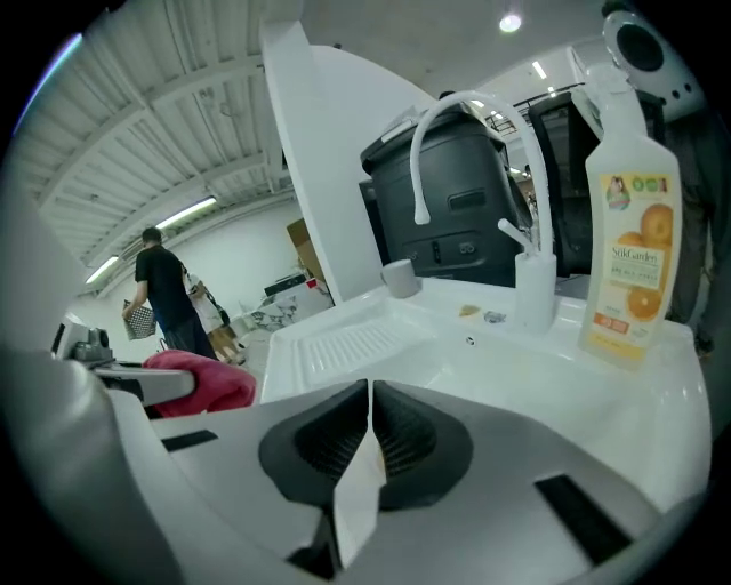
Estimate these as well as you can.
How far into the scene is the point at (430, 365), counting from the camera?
36.0 cm.
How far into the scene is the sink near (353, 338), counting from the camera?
42.5 cm.
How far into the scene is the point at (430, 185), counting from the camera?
54.1 cm.
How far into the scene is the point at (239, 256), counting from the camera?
336.9 cm.
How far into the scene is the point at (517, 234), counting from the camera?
15.8 cm.
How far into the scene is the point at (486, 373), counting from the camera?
26.3 cm.
